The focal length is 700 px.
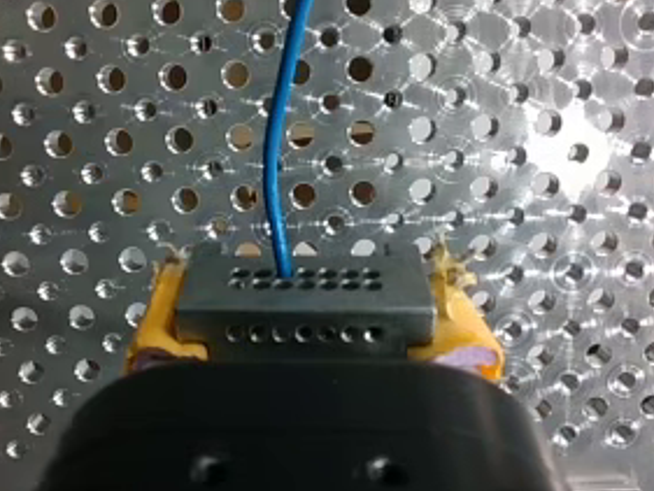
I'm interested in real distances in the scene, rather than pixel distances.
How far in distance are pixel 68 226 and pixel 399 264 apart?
149 mm

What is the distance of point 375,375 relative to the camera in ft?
0.281

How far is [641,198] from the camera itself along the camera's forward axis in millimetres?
238

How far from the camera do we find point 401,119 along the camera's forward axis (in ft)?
0.755

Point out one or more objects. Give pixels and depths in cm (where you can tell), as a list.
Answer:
- thin blue cable (278, 136)
- dark grey rectangular connector (296, 299): 11.7 cm

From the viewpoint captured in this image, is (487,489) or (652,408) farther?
(652,408)

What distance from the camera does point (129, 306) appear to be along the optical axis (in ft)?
0.797

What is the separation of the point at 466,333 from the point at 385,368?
0.126 feet

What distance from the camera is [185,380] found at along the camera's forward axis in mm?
84

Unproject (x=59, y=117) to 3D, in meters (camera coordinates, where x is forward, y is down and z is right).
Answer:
(0.228, -0.042, -0.088)

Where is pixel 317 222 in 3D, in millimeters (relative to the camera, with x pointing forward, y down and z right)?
(237, -8, -3)

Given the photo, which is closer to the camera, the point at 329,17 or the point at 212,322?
the point at 212,322

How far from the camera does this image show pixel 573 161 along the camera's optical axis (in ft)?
0.769

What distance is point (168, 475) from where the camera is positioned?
7.1 cm

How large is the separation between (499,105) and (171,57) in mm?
108

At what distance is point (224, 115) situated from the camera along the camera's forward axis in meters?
0.229

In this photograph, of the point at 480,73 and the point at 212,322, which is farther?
the point at 480,73

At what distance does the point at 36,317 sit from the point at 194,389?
0.600ft
